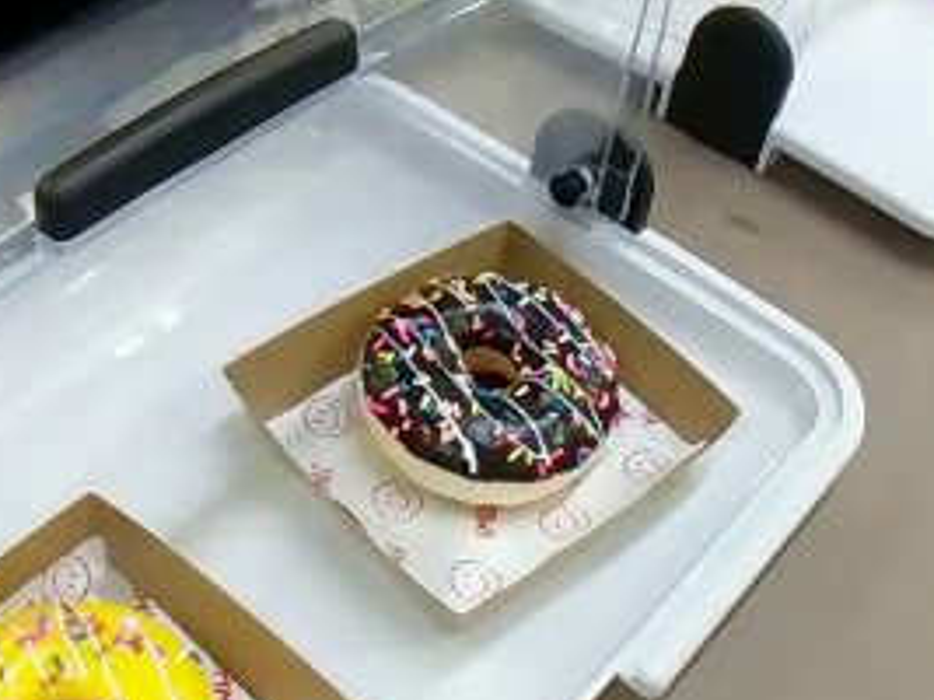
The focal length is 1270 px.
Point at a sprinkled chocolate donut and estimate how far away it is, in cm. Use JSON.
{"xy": [491, 386], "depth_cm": 44.8}
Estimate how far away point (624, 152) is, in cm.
49.3
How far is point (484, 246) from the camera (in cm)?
49.8
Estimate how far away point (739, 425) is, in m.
0.49
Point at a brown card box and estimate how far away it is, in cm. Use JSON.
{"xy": [260, 663], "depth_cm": 38.4}
